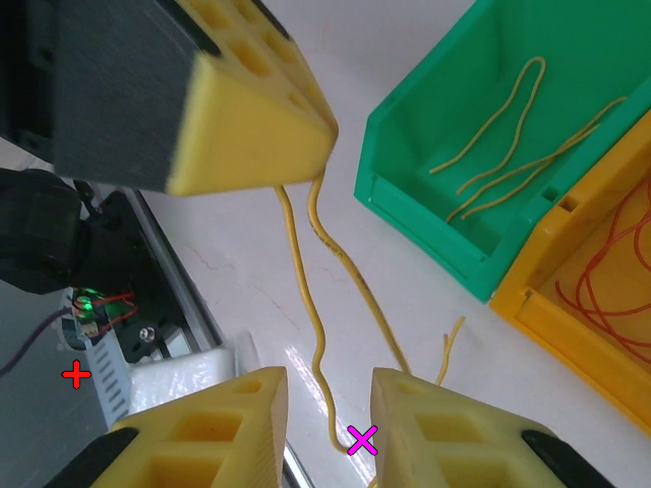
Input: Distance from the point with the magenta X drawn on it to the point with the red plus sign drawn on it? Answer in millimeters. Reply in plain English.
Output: Looks like 306 millimetres.
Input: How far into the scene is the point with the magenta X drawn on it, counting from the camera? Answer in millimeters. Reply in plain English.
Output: I'd estimate 268 millimetres.
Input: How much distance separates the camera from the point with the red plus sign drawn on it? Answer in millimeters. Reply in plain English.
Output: About 400 millimetres.
